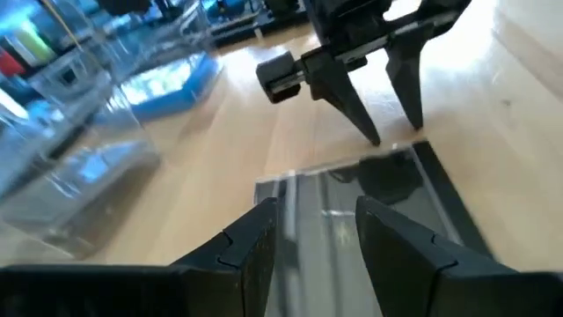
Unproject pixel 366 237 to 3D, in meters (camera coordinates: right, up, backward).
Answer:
(0.027, -0.025, -0.093)

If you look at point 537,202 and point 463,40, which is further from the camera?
point 463,40

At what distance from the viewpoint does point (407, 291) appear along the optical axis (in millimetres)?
69

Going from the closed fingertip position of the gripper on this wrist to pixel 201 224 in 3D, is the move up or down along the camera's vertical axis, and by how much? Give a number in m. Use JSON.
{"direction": "down", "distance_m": 0.036}

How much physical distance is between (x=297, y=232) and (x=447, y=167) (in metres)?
0.121

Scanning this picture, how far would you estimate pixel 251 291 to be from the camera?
6.8 centimetres

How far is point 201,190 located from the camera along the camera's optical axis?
28.1cm

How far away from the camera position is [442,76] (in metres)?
0.292

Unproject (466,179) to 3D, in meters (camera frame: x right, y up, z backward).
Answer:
(0.129, -0.013, -0.199)

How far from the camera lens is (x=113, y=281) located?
1.38 inches

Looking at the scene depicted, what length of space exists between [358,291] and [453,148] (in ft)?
0.444

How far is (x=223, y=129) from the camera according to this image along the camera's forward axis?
35.2 centimetres

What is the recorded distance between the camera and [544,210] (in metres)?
0.167

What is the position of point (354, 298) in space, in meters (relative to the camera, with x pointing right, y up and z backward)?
(0.041, -0.080, -0.165)

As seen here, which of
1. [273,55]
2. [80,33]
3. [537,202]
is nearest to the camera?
[537,202]

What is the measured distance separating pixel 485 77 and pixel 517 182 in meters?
0.134

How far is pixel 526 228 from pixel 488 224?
0.018m

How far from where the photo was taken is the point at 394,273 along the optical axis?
0.075 meters

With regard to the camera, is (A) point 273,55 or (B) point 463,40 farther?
(A) point 273,55

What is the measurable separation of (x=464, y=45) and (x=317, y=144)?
0.703ft

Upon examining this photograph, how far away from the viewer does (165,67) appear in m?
0.480

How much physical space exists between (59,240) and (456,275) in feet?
1.037

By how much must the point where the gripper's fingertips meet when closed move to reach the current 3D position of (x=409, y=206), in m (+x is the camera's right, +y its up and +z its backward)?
(0.077, -0.012, -0.087)

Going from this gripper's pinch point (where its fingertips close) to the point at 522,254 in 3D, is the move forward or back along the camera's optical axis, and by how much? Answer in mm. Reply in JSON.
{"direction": "forward", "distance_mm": 45}

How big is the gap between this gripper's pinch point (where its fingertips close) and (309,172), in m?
0.144

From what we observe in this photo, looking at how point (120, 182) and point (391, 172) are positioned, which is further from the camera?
point (120, 182)

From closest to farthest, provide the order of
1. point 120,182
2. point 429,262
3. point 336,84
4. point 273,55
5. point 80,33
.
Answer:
point 429,262
point 336,84
point 120,182
point 273,55
point 80,33
